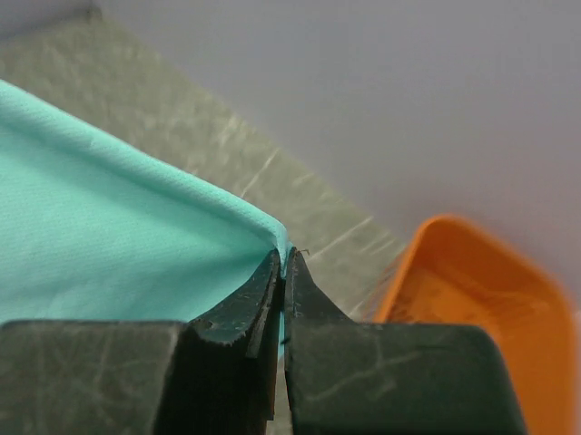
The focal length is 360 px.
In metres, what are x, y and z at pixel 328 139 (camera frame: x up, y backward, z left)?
(0.146, -0.680, -0.058)

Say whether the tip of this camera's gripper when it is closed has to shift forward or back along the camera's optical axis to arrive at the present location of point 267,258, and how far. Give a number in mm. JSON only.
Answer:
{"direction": "back", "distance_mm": 18}

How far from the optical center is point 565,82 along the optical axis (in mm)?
416

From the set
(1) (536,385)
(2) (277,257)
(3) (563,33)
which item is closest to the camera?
(2) (277,257)

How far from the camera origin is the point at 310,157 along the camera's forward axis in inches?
28.99

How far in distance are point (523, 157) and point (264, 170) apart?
1.449 feet

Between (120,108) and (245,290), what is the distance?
72.4 centimetres

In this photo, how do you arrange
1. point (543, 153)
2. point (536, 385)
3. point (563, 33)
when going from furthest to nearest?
point (536, 385) → point (543, 153) → point (563, 33)

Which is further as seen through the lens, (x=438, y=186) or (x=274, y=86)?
(x=274, y=86)

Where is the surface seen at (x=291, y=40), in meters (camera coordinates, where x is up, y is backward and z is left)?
(0.293, -0.593, 0.010)

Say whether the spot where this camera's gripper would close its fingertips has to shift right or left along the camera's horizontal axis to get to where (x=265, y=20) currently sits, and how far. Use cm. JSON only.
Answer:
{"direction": "left", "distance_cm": 4.9}

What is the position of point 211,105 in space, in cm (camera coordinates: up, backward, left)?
(23.8, -76.8, 18.5)

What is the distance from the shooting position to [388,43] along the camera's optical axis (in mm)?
506

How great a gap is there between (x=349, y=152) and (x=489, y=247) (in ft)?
0.956

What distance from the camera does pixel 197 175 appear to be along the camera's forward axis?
26.30 inches

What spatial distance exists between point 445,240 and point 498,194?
0.110 m

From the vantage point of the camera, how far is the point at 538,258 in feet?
1.895

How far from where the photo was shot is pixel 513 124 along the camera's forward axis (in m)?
0.477

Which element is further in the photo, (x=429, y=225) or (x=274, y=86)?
(x=274, y=86)

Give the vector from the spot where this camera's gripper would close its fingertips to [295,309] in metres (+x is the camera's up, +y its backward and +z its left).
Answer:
(-0.004, 0.064, -0.005)

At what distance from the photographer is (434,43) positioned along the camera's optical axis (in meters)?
0.471

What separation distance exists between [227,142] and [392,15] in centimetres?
38.7

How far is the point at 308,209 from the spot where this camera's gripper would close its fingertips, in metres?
0.549

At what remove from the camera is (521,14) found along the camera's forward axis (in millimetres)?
400

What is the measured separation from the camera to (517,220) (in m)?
0.559

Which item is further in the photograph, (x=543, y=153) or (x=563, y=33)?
(x=543, y=153)
